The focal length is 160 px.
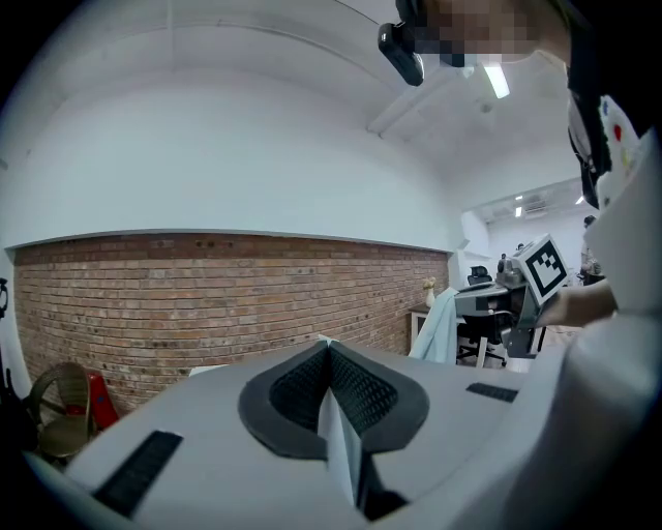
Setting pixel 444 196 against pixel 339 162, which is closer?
pixel 339 162

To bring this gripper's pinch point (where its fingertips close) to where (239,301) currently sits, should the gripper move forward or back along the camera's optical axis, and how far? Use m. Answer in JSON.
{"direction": "forward", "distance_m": 0.747}

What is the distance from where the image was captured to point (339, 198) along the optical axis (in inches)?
43.97

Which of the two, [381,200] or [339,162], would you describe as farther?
[381,200]

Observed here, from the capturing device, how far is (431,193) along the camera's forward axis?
1989 millimetres

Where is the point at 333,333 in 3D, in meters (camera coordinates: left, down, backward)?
(-0.052, 0.524, -1.135)

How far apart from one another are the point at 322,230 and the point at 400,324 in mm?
1305

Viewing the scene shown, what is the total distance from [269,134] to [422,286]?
7.320 ft

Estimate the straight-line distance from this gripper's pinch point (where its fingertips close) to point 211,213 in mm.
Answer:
922

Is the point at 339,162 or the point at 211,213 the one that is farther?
the point at 339,162

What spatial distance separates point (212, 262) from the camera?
80.4cm

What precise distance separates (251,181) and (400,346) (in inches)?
78.73

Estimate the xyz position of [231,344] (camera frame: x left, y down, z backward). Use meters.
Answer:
(0.577, 0.475, -0.796)

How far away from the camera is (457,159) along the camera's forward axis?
1.99 meters

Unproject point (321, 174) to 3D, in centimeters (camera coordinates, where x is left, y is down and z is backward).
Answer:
(4.2, -67.8, -105.8)

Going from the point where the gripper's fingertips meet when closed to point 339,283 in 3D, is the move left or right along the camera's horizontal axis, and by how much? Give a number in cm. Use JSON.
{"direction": "right", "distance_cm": 9.4}

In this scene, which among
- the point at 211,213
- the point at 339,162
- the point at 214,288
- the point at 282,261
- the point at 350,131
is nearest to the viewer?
the point at 211,213

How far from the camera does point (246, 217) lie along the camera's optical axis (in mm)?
792

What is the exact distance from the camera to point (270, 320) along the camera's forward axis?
932mm

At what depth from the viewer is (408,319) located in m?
1.60

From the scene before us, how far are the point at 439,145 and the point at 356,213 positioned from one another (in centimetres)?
236.5

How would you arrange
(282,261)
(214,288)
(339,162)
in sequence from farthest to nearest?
1. (339,162)
2. (282,261)
3. (214,288)

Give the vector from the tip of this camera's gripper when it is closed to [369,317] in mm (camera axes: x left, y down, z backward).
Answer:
(-376, 409, -1216)

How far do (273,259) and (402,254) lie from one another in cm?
137.7

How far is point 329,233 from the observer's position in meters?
1.04

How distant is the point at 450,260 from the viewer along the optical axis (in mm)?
2248

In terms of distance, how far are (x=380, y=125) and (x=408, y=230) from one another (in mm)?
1280
